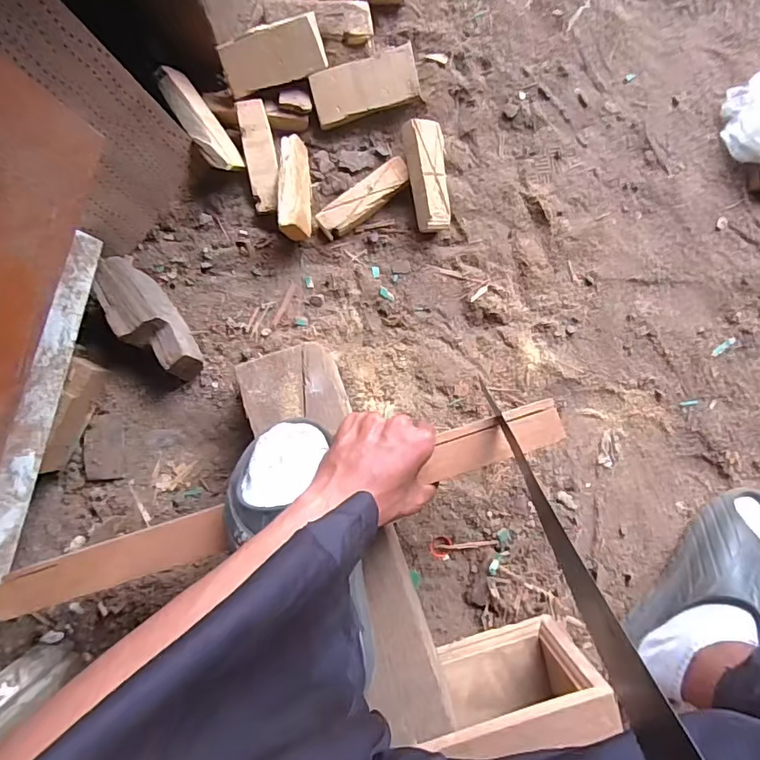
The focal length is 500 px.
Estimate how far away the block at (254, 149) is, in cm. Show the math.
Endpoints: (250, 99), (272, 213)
Physical size ≈ 13.8 cm
Apparent size = √((272 − 250)² + (213 − 99)²) = 116 px
Distance from the camera = focal length × physical size ÷ apparent size = 500 × 13.8 ÷ 116 = 59.5 cm
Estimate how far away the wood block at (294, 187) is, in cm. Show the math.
Endpoints: (295, 134), (295, 241)
Physical size ≈ 13.0 cm
Apparent size = 241 − 134 = 107 px
Distance from the camera = focal length × physical size ÷ apparent size = 500 × 13.0 ÷ 107 = 60.7 cm
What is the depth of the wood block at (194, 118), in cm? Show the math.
Endpoints: (160, 66), (234, 171)
Physical size ≈ 14.8 cm
Apparent size = √((234 − 160)² + (171 − 66)²) = 128 px
Distance from the camera = focal length × physical size ÷ apparent size = 500 × 14.8 ÷ 128 = 57.8 cm
